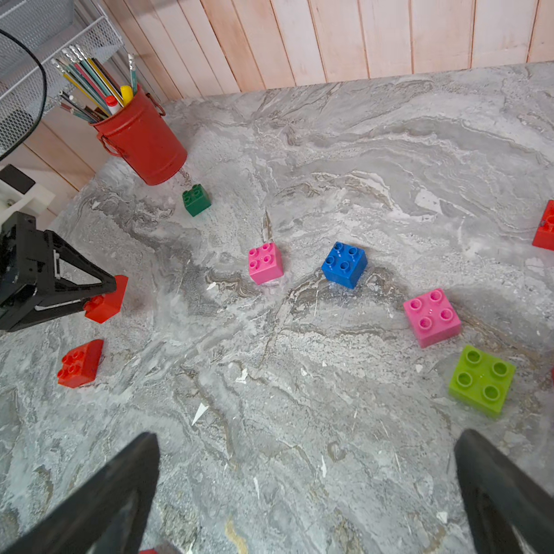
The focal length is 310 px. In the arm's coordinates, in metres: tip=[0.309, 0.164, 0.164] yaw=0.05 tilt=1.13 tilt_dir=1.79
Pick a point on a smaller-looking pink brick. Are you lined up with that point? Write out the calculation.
Smaller-looking pink brick: pixel (430, 312)
Going straight down, the gripper lands at: (389, 489)
Offset right in the picture ≈ 0.050 m
Offset up in the picture ≈ 0.107 m
Picture right, in the arm's axes = (cos(yaw), sin(yaw)) = (cos(0.05), sin(0.05)) = (0.999, 0.050)
Picture up, in the arm's axes = (-sin(yaw), cos(yaw)) = (-0.050, 0.999)
Move = offset right · picture right + offset up · picture up = 0.050 · (0.999, 0.050) + 0.107 · (-0.050, 0.999) = (0.045, 0.109) m
New position = tip + move = (0.309, 0.164) + (0.045, 0.109) = (0.354, 0.273) m
Length of the move = √(0.045² + 0.109²) = 0.118 m
Lined up (within 0.02 m)? 0.118 ≥ 0.02, so no
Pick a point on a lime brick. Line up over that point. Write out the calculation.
Lime brick: pixel (479, 385)
Going straight down, the gripper lands at: (389, 489)
Offset right in the picture ≈ 0.071 m
Offset up in the picture ≈ 0.052 m
Picture right, in the arm's axes = (cos(yaw), sin(yaw)) = (cos(0.05), sin(0.05)) = (0.999, 0.050)
Picture up, in the arm's axes = (-sin(yaw), cos(yaw)) = (-0.050, 0.999)
Move = offset right · picture right + offset up · picture up = 0.071 · (0.999, 0.050) + 0.052 · (-0.050, 0.999) = (0.068, 0.055) m
New position = tip + move = (0.309, 0.164) + (0.068, 0.055) = (0.377, 0.219) m
Length of the move = √(0.068² + 0.055²) = 0.087 m
Lined up already (within 0.02 m)? 0.087 ≥ 0.02, so no
